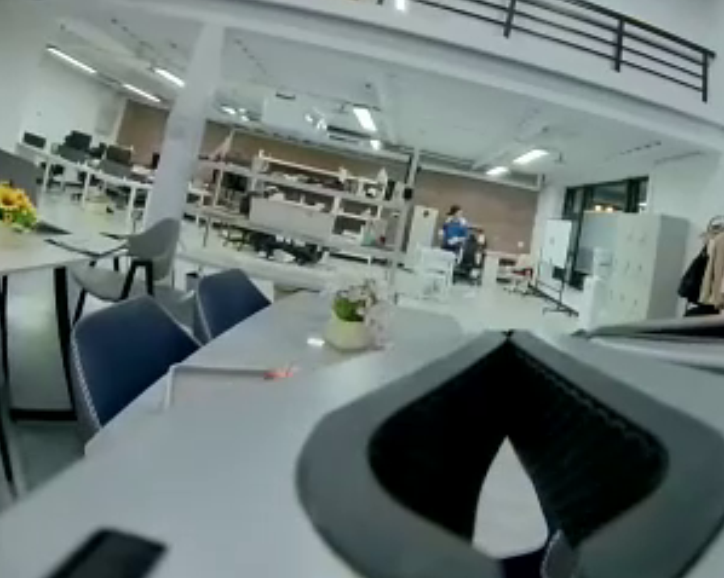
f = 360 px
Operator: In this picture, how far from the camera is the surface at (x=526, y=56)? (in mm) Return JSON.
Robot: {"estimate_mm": 2459}
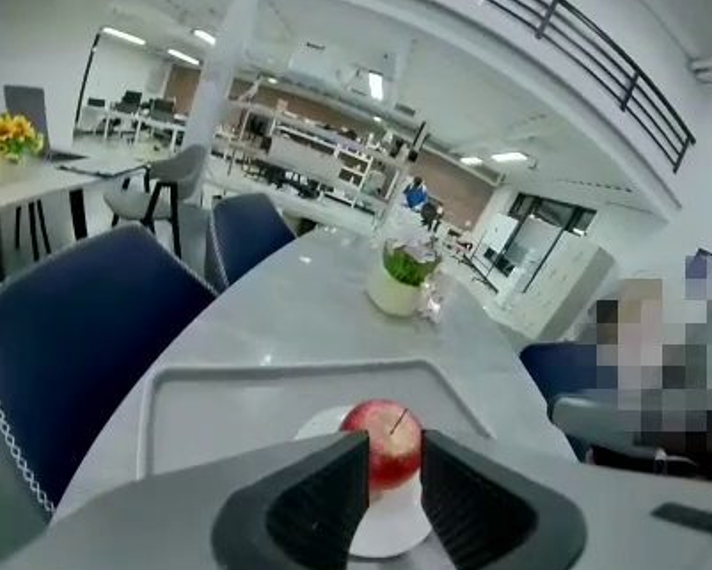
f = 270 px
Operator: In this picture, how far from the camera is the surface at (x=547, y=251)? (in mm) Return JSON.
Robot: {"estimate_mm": 4030}
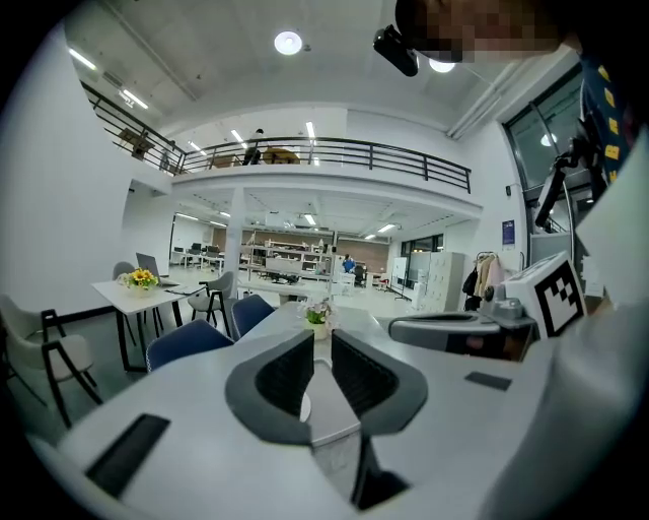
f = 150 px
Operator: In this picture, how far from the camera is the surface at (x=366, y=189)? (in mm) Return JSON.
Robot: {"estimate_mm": 2633}
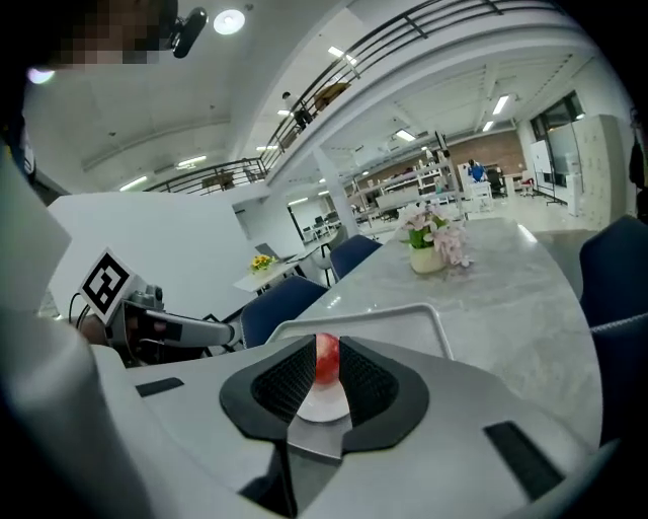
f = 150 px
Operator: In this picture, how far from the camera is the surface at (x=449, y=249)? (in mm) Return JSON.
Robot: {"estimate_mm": 318}
